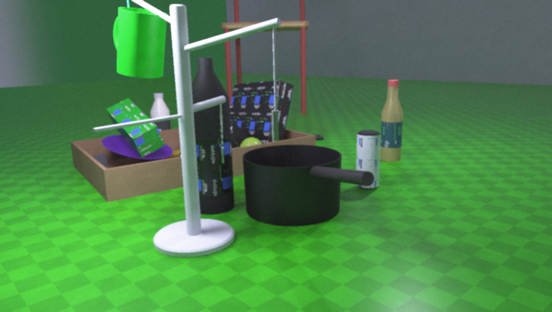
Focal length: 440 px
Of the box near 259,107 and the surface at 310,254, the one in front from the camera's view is the surface at 310,254.
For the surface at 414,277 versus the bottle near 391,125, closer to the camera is the surface at 414,277.
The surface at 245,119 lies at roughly 1441 mm from the camera.
